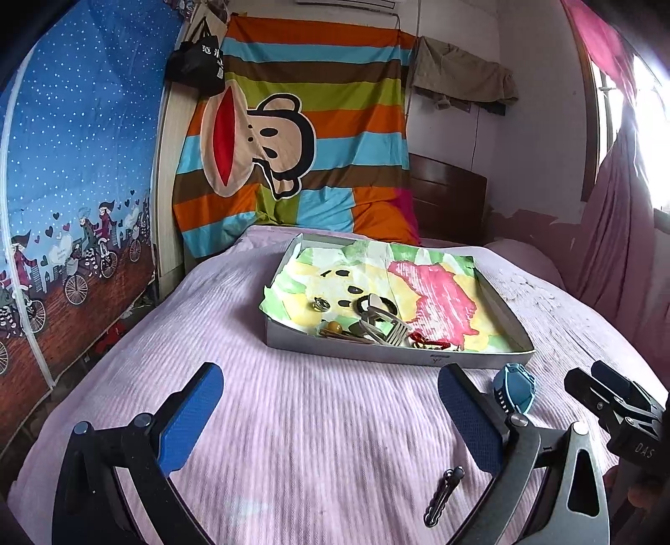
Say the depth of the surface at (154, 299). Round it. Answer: 114cm
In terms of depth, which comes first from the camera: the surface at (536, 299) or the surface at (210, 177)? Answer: The surface at (536, 299)
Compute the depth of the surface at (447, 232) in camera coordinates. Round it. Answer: 161cm
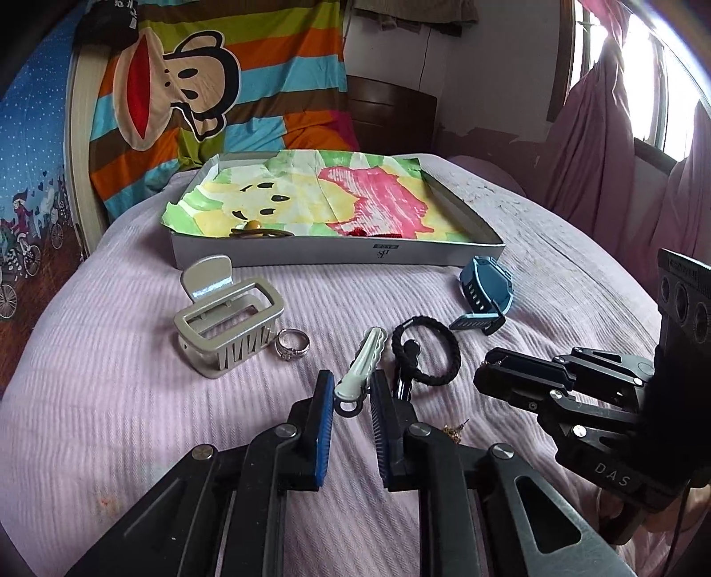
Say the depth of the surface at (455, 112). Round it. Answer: 129cm
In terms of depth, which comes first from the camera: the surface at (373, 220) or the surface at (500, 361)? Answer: The surface at (500, 361)
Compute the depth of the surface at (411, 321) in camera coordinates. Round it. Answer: 19cm
